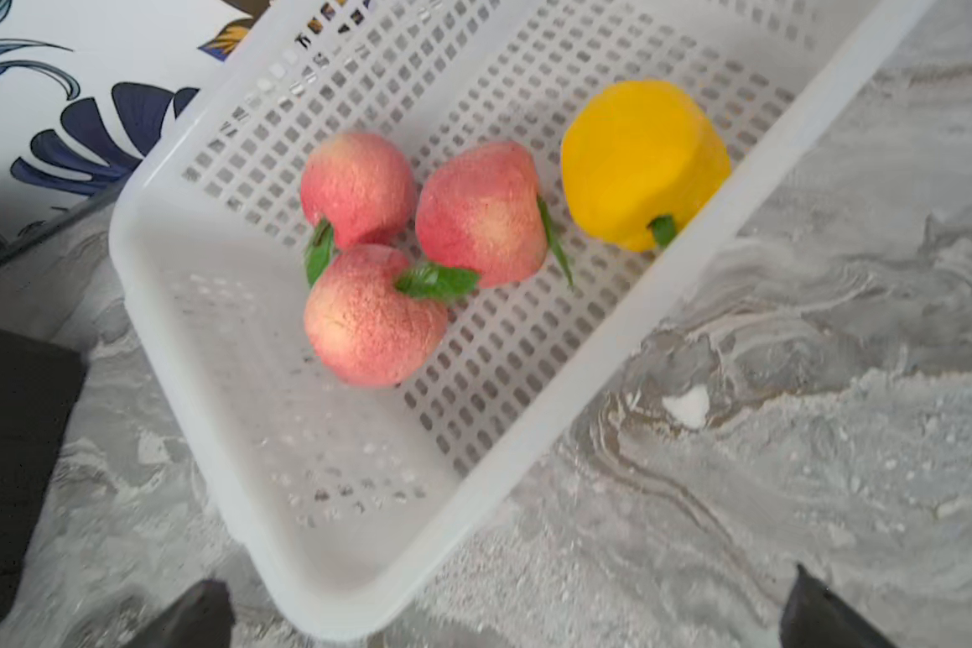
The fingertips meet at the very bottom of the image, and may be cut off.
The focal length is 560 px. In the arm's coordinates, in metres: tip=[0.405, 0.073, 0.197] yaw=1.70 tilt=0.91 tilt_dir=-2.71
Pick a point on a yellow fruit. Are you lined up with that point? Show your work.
Yellow fruit: pixel (641, 160)
Going straight down, the gripper lands at: (660, 570)
Offset right in the picture ≈ 0.016 m (measured parallel to the ground, though from here the point appears left of the landing spot)
Offset up in the picture ≈ 0.150 m
Picture right, in the arm's axes = (cos(yaw), sin(yaw)) = (cos(1.70), sin(1.70)) = (-0.129, 0.992)
Picture up, in the arm's axes = (-sin(yaw), cos(yaw)) = (-0.992, -0.129)
Move = offset right × picture right + offset up × picture up = 0.016 × (-0.129, 0.992) + 0.150 × (-0.992, -0.129) = (-0.151, -0.003) m
Target = tip + move = (0.405, 0.073) + (-0.151, -0.003) = (0.254, 0.070) m
Distance to move = √((-0.151)² + (-0.003)²) = 0.151 m
Lined up (within 0.02 m)? 0.151 ≥ 0.02, so no
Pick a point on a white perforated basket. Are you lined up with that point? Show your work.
White perforated basket: pixel (331, 614)
Going straight down, the gripper lands at: (660, 570)
Offset right in the picture ≈ -0.093 m
Offset up in the picture ≈ -0.011 m
Picture right, in the arm's axes = (cos(yaw), sin(yaw)) = (cos(1.70), sin(1.70)) = (-0.129, 0.992)
Picture up, in the arm's axes = (-sin(yaw), cos(yaw)) = (-0.992, -0.129)
Move = offset right × picture right + offset up × picture up = -0.093 × (-0.129, 0.992) + (-0.011) × (-0.992, -0.129) = (0.023, -0.091) m
Target = tip + move = (0.405, 0.073) + (0.023, -0.091) = (0.428, -0.018) m
Distance to move = √(0.023² + (-0.091)²) = 0.094 m
Lined up (within 0.02 m)? 0.094 ≥ 0.02, so no
